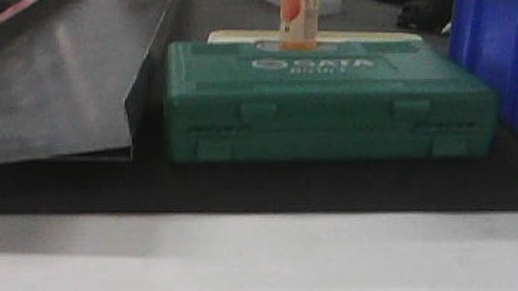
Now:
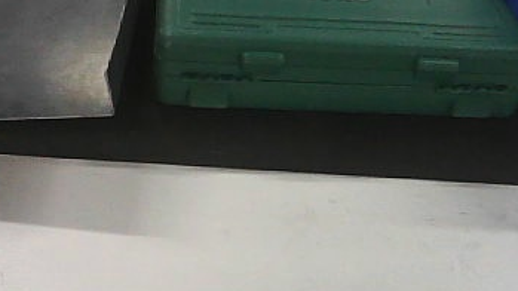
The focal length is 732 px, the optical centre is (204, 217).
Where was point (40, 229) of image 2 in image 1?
[67, 257]
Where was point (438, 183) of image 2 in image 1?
[429, 212]
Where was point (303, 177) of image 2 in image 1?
[305, 214]
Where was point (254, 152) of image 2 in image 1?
[258, 196]
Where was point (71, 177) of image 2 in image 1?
[94, 224]
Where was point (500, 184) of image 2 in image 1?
[487, 210]
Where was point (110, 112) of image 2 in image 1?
[128, 141]
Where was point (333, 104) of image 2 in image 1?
[324, 151]
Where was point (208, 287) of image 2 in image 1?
[224, 286]
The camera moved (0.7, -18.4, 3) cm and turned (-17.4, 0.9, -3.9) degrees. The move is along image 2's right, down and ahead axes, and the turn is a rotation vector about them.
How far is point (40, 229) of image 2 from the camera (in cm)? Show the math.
Match in image 1: (67, 257)
Lens distortion: small
Without the rotation = (67, 257) rotated by (17.4, -0.9, 3.9) degrees = (56, 20)
Shift in y = 20 - 229 = -209 px
Pixels from centre = 20 - 217 = -197 px
Depth = (focal length · move down - pixels from centre · move ahead) / shift = (732 · (-18.4) - (-197) · 3) / (-209) = (-13468.8 - (-591)) / (-209) = -12877.8 / (-209) = 61.6 cm
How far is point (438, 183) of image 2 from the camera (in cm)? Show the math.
Match in image 1: (429, 212)
Lens distortion: small
Without the rotation = (429, 212) rotated by (17.4, -0.9, 3.9) degrees = (434, -1)
Shift in y = -1 - 183 = -184 px
Pixels from centre = -1 - 217 = -218 px
Depth = (focal length · move down - pixels from centre · move ahead) / shift = (732 · (-18.4) - (-218) · 3) / (-184) = (-13468.8 - (-654)) / (-184) = -12814.8 / (-184) = 69.6 cm
